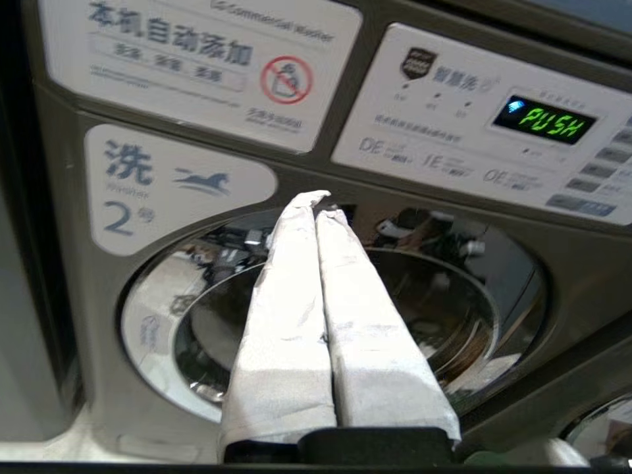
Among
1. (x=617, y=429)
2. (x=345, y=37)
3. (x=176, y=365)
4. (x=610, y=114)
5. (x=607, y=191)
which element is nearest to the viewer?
(x=345, y=37)

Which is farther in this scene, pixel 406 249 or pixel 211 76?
pixel 406 249

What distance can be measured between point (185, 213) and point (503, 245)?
31.9 cm

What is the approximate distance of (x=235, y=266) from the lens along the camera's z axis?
0.443 m

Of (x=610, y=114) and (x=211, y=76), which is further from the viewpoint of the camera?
(x=610, y=114)

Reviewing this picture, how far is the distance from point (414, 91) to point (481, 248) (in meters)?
0.217

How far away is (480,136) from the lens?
33.5cm

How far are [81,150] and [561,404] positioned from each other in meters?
0.797

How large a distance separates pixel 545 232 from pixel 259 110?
1.009 ft

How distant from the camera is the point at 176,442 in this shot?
75.3cm

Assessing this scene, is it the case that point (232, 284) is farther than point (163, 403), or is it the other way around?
point (163, 403)

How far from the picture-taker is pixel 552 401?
731 mm

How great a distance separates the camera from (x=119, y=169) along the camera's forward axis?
1.096 feet

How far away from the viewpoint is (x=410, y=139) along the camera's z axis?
13.04 inches

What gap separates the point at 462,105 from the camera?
0.313 metres

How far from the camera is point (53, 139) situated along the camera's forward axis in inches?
12.57

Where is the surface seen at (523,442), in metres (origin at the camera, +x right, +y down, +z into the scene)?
(0.393, 0.394, 0.845)

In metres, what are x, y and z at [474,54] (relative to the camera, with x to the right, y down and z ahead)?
(0.102, -0.118, 0.287)

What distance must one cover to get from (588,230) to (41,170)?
547mm

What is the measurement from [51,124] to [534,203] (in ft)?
1.355

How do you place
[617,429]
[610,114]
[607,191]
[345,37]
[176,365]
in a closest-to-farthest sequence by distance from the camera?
1. [345,37]
2. [610,114]
3. [607,191]
4. [176,365]
5. [617,429]

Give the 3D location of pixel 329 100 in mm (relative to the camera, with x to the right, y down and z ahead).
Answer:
(8, -95, 300)

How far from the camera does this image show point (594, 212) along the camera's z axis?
0.420 meters
